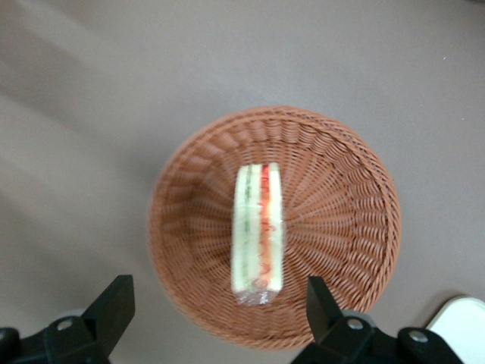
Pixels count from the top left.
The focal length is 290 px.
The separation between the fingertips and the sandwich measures 13.7 cm.
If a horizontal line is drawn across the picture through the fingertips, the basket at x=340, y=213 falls above it.
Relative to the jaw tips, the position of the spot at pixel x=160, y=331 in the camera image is lower.
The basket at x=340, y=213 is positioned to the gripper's right.
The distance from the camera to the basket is 37.3 cm.
